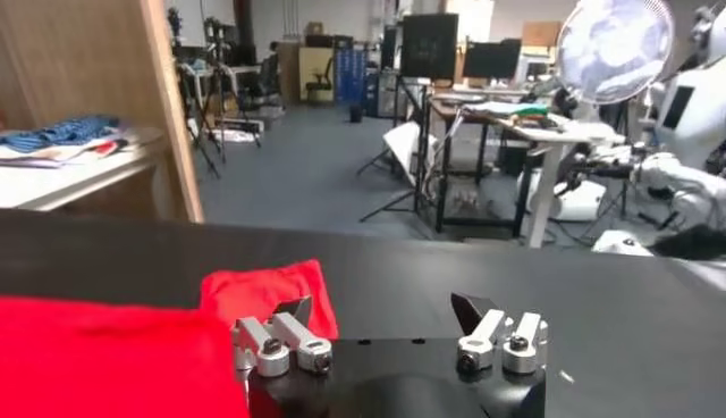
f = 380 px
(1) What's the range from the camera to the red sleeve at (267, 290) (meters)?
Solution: 0.43 metres
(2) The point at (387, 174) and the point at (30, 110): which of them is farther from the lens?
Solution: the point at (387, 174)
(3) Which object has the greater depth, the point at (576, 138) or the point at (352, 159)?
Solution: the point at (352, 159)
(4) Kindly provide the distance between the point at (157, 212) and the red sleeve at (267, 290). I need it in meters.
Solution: 0.98 metres
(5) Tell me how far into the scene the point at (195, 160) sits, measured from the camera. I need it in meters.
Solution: 3.63 metres
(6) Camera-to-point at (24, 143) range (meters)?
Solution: 0.89 metres
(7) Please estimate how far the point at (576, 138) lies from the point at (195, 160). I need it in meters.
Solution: 3.35 metres
